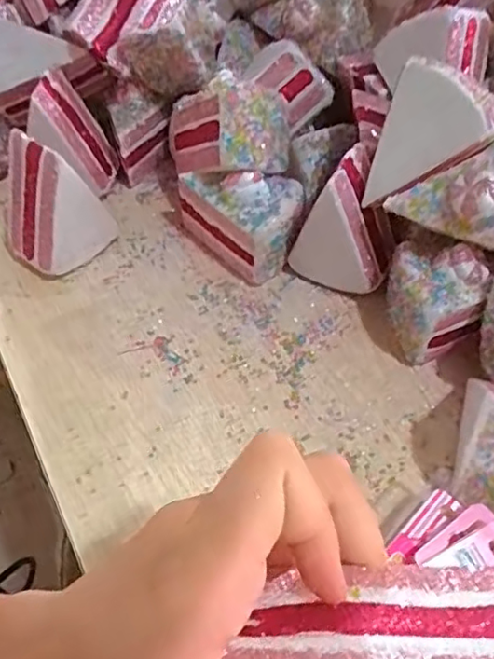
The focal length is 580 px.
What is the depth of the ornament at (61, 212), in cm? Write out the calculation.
Opposite edges: (49, 148), (50, 277)
True span ≈ 8.7 cm
Apparent span = √((50 − 49)² + (277 − 148)²) = 129 px
Distance = focal length × true span ÷ apparent span = 580 × 8.7 ÷ 129 = 39.1 cm
